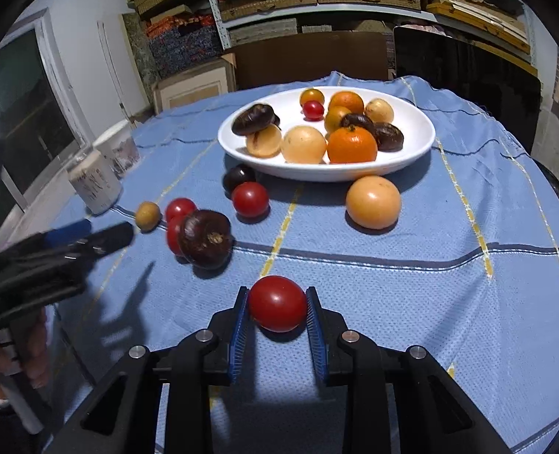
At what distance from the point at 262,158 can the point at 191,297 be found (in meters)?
0.156

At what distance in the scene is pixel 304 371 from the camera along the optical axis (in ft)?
0.343

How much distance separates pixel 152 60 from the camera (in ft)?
3.677

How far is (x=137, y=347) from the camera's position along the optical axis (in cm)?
6.2

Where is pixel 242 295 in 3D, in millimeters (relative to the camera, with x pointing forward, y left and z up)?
(110, 19, -34)

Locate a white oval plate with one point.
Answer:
(417, 147)

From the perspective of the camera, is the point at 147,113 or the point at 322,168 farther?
the point at 147,113

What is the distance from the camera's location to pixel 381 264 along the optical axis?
140mm

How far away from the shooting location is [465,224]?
139 millimetres

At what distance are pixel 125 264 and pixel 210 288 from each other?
0.108 m

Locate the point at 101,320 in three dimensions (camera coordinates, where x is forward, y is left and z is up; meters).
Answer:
(0.143, 0.159, -0.081)

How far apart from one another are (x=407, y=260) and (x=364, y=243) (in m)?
0.033

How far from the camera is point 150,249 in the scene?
0.188 meters

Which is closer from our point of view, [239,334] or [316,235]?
[239,334]

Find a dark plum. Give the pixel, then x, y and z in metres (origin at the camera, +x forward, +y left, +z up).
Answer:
(238, 176), at (0.200, 0.037, 0.046)

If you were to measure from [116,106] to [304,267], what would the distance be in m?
1.597

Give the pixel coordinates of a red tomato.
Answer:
(277,303)

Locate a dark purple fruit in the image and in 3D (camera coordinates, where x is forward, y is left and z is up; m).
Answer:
(205, 239), at (0.140, 0.047, -0.008)

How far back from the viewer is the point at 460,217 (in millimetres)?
147

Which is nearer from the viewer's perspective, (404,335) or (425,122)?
(404,335)

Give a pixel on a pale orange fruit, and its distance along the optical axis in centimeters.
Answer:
(373, 202), 14.6 centimeters

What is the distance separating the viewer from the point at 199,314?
13.8cm
